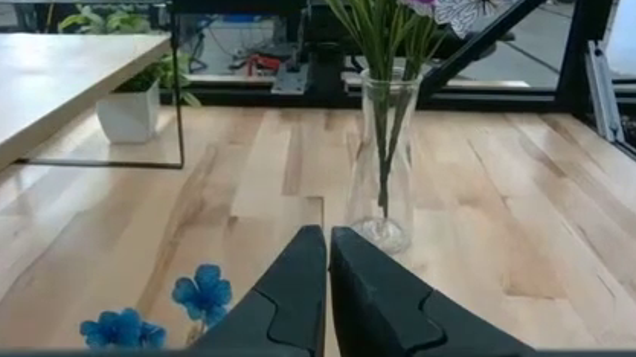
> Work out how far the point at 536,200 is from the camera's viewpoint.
0.553m
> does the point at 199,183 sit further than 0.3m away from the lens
yes
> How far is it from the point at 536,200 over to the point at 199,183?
0.366m
